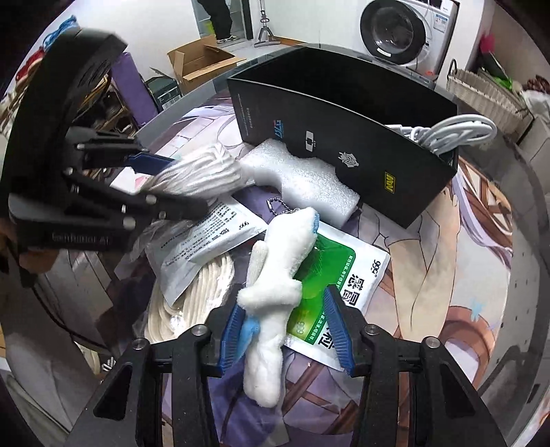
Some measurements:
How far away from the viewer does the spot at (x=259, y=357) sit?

9.6cm

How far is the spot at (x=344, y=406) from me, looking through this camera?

10.1cm

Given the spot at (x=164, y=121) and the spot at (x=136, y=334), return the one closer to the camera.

the spot at (x=136, y=334)

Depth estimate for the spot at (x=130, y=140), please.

13.1cm

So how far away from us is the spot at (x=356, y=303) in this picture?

12.5cm

